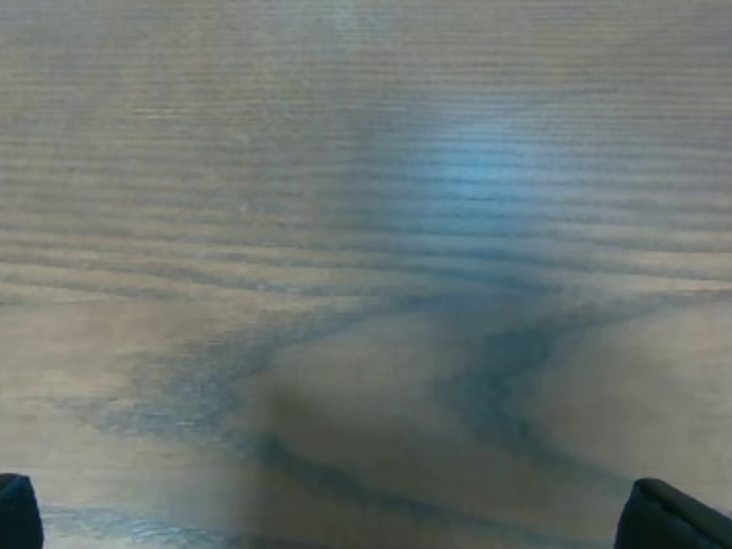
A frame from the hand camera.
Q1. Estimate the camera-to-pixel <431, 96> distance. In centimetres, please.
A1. Approx. 24.8 cm.

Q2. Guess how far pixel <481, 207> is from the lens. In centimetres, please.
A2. Approx. 22.8 cm.

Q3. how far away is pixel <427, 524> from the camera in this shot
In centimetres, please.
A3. Approx. 18.5 cm.

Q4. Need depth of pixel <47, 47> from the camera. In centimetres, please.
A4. Approx. 25.8 cm.

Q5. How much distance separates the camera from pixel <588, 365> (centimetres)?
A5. Approx. 20.5 cm.

